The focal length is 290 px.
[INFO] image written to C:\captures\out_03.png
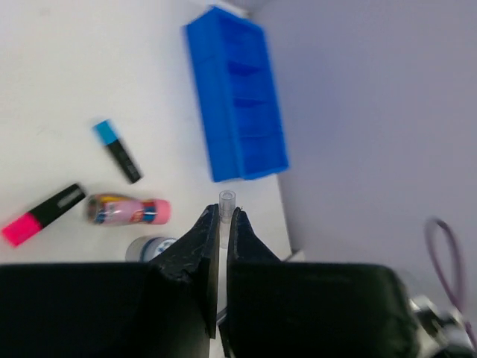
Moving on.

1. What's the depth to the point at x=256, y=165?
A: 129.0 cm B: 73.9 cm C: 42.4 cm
B
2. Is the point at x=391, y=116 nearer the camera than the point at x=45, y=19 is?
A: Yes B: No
B
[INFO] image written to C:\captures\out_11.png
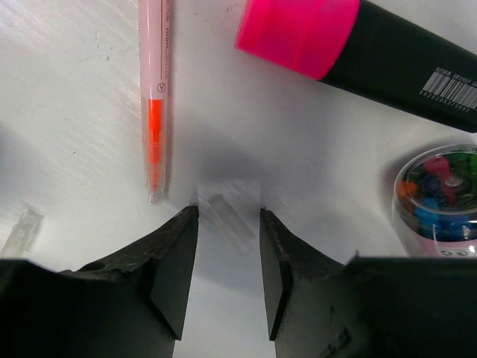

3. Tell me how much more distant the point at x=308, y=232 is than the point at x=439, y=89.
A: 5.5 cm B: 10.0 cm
A
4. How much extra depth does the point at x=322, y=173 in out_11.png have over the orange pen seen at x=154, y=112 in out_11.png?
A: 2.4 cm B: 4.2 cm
A
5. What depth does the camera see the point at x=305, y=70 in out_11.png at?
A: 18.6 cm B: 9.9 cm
B
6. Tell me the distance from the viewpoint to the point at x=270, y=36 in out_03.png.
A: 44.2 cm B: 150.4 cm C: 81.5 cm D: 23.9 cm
C
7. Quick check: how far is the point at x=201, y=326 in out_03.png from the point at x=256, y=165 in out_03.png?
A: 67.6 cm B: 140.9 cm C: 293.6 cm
A
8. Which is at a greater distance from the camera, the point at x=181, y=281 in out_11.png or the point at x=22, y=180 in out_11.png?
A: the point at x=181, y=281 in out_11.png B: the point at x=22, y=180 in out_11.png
B
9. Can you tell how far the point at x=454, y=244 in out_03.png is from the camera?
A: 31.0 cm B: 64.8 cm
B
